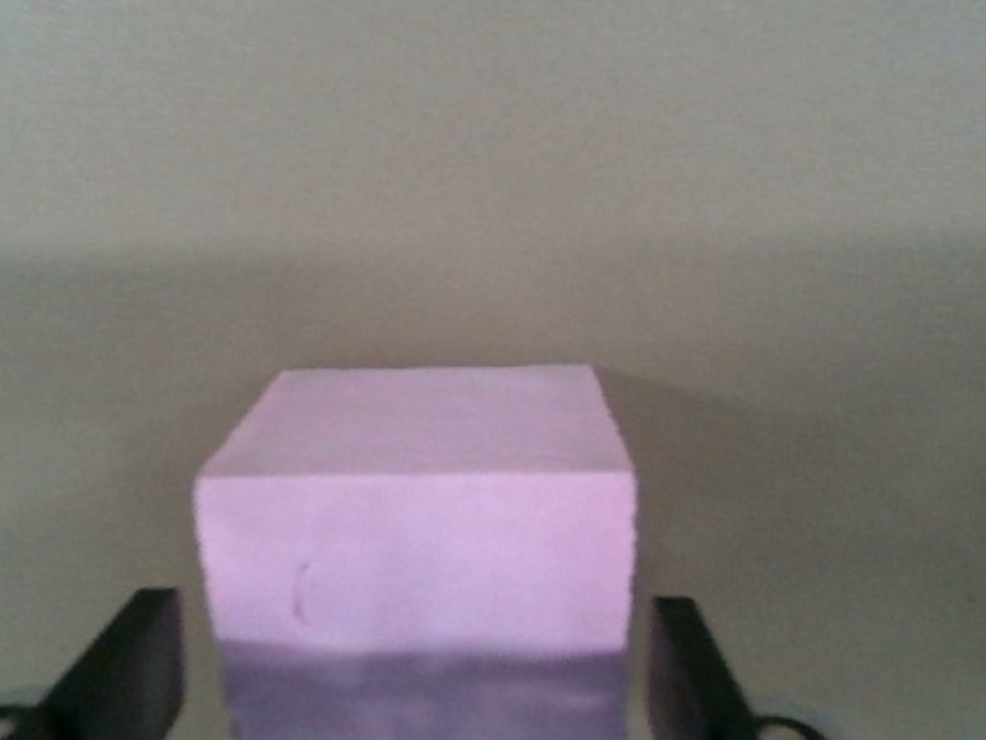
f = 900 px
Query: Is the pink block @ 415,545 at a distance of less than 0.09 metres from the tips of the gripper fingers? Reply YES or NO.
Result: YES.
